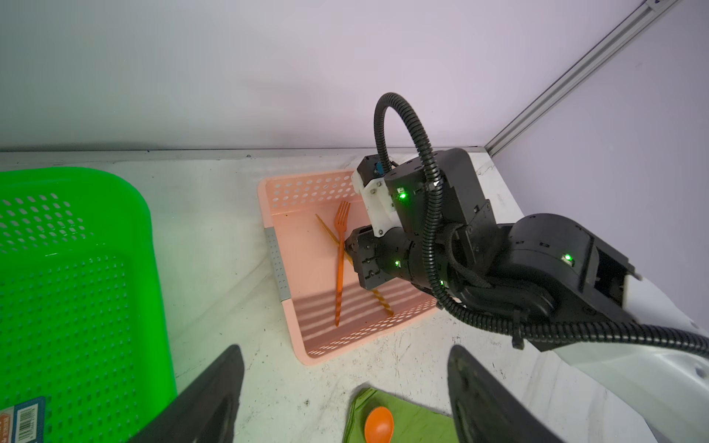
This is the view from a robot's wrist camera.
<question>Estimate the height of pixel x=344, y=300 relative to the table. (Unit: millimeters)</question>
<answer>0 mm</answer>
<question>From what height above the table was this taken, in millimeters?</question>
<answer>356 mm</answer>
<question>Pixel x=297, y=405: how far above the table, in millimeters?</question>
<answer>0 mm</answer>
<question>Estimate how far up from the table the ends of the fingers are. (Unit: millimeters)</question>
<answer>255 mm</answer>
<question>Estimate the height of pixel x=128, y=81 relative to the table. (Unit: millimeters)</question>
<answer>97 mm</answer>
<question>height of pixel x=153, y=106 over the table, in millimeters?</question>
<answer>64 mm</answer>
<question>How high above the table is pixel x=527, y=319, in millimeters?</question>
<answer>237 mm</answer>
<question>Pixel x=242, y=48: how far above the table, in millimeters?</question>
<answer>153 mm</answer>
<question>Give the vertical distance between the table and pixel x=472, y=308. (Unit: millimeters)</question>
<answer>205 mm</answer>
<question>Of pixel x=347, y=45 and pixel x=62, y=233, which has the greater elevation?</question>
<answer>pixel x=347, y=45</answer>
